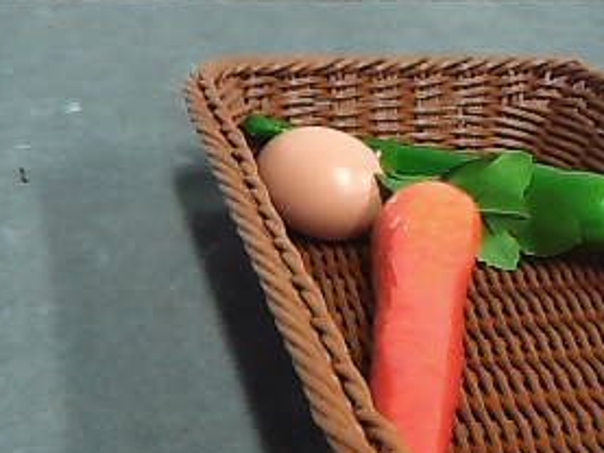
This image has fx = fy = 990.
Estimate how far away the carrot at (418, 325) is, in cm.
31.9
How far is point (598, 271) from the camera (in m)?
0.399
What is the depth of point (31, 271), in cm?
39.8
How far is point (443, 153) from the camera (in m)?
0.419
